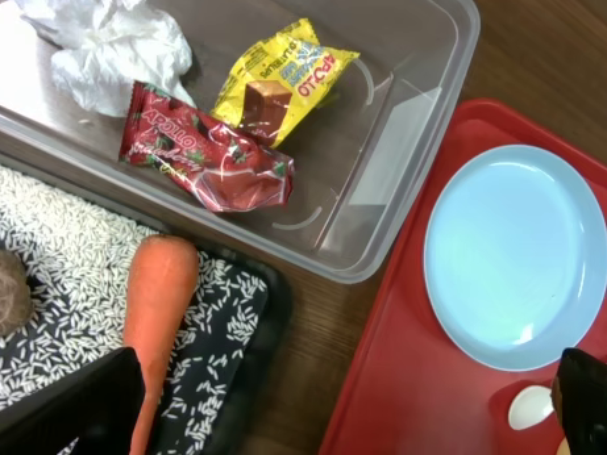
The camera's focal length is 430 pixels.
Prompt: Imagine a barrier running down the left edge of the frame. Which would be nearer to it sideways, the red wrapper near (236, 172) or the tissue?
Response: the tissue

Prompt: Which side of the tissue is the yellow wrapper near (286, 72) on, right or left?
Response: right

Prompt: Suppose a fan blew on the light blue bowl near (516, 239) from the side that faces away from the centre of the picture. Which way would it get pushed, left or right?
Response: left

